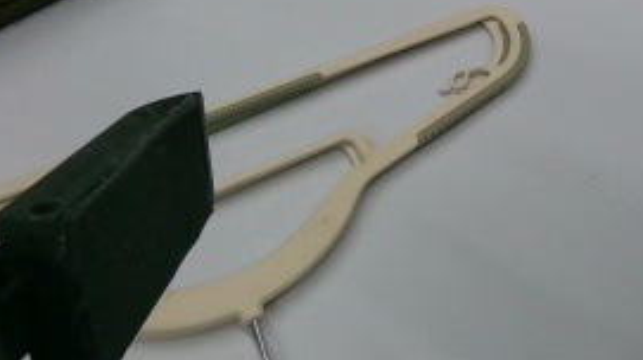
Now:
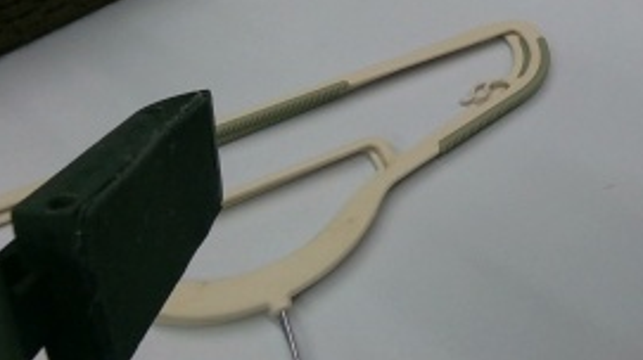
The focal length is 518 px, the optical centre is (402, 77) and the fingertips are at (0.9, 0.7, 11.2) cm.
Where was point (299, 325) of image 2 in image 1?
[272, 333]
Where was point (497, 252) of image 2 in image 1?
[480, 248]
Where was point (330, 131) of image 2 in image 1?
[304, 125]
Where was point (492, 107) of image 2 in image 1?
[472, 97]
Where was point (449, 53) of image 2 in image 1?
[426, 41]
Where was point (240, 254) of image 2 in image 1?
[210, 259]
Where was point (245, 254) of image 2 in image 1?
[215, 259]
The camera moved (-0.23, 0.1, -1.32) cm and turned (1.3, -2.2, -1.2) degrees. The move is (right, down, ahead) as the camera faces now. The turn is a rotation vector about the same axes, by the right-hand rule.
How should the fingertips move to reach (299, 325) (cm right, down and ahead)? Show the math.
Same point in image 1: (272, 333)
Lens distortion: small
With the camera's turn undone = (272, 333) rotated by (-1.3, 2.2, 1.2) degrees = (286, 343)
Shift in y = 343 - 325 = 18 px
Pixels from centre = 343 - 77 = 266 px
Depth = (focal length × move down - pixels from centre × move ahead) / shift = (518 × 0.1 - 266 × (-1.32)) / 18 = (51.8 - (-351.12)) / 18 = 402.92 / 18 = 22.4 cm
Right of the camera = (x - centre x) × depth / focal length = (299 - 402) × 22.4 / 518 = -4.5 cm
Down from the camera = (y - centre y) × depth / focal length = (325 - 77) × 22.4 / 518 = 10.7 cm
From the fingertips = (right, down, depth) - fingertips = (-4.5, 10.7, 22.4) - (0.9, 0.7, 11.2) = (-5.4, 10.0, 11.2) cm
If I closed now, would that point be between the fingertips? no
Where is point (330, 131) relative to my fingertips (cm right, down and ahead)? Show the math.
Same point in image 1: (304, 125)
Lens distortion: small
With the camera's turn undone = (304, 125) rotated by (-1.3, 2.2, 1.2) degrees = (323, 135)
Shift in x = 323 - 330 = -7 px, too small to triangulate
Depth ≈ 30.5 cm
Right of the camera = (x - centre x) × depth / focal length = (330 - 402) × 30.5 / 518 = -4.2 cm
Down from the camera = (y - centre y) × depth / focal length = (131 - 77) × 30.5 / 518 = 3.2 cm
From the fingertips = (right, down, depth) - fingertips = (-4.2, 3.2, 30.5) - (0.9, 0.7, 11.2) = (-5.1, 2.5, 19.3) cm
If I closed now, would that point be between the fingertips? no
